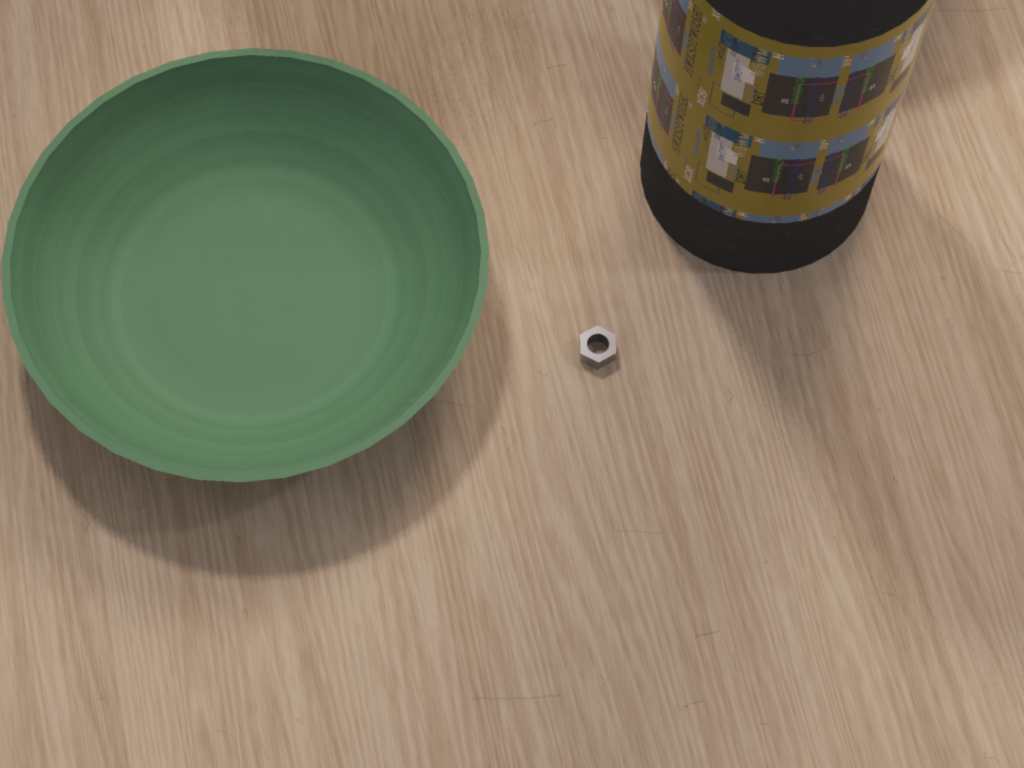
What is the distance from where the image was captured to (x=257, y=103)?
0.830 metres

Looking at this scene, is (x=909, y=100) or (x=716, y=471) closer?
(x=716, y=471)

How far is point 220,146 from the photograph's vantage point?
83.2cm

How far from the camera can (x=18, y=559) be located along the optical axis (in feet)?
2.550

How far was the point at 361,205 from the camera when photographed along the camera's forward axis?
82.8 centimetres

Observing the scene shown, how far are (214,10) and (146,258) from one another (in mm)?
113

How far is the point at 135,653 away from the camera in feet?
2.506

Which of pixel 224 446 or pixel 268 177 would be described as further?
pixel 268 177

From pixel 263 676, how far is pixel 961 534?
0.250m

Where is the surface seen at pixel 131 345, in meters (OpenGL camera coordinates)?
(-0.138, 0.014, -0.806)

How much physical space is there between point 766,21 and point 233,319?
0.787 ft

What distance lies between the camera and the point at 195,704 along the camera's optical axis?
0.757 m

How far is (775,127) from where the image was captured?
73.0 centimetres

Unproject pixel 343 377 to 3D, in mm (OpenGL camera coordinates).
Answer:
(-61, 2, -802)

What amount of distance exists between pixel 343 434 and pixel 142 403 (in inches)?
2.94

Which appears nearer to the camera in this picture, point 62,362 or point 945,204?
point 62,362

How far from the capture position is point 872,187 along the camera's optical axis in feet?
2.684
